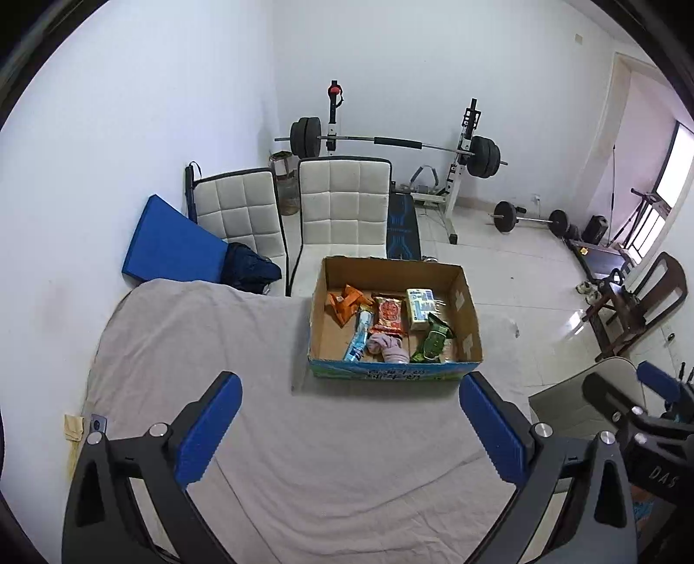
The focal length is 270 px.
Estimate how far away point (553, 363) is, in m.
1.145
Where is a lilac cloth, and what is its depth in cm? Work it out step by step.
Location: (389, 345)
Opposite edges: (367, 343), (408, 354)
Size in the image = √((408 - 367)² + (354 - 343)²) = 42 px
Physical size ≈ 7.8 cm
Distance = focal length × physical size / size in the image = 270 × 7.8 / 42 = 50.1 cm
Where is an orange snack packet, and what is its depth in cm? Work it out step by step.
Location: (345, 304)
Opposite edges: (334, 310), (361, 292)
Size in the image = √((361 - 334)² + (310 - 292)²) = 32 px
Physical size ≈ 6.9 cm
Distance = focal length × physical size / size in the image = 270 × 6.9 / 32 = 58.2 cm
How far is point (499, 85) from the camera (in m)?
1.183
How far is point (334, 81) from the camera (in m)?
1.165
